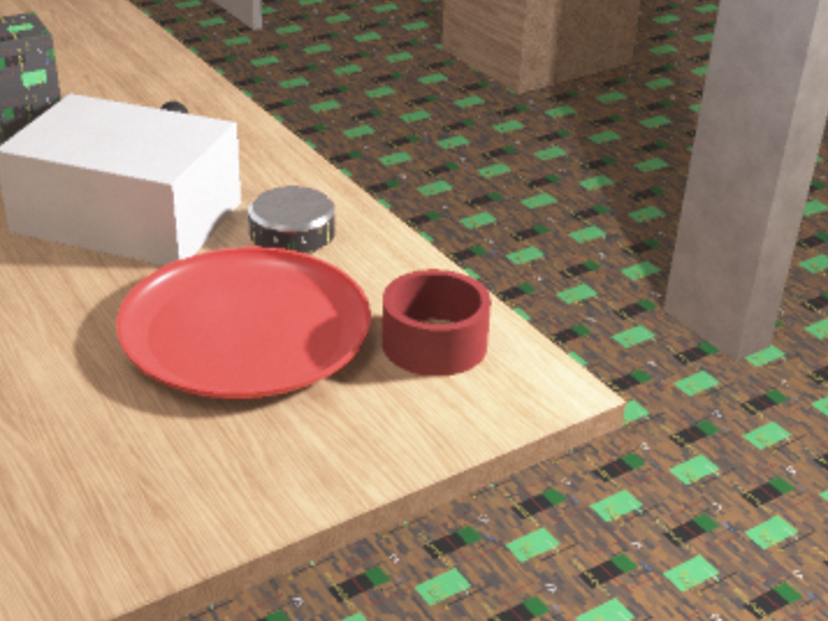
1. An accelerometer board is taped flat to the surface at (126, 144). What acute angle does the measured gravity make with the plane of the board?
90°
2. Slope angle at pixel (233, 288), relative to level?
1°
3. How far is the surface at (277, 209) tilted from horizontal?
1°
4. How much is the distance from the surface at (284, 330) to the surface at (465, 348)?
164 millimetres
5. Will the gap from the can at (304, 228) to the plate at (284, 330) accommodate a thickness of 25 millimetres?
nope
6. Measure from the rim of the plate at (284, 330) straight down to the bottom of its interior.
17 millimetres
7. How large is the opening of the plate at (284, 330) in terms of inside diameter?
213 millimetres
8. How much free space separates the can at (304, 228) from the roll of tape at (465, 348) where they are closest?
134 millimetres
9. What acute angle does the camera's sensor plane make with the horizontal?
55°
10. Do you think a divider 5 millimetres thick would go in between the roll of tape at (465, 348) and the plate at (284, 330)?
yep
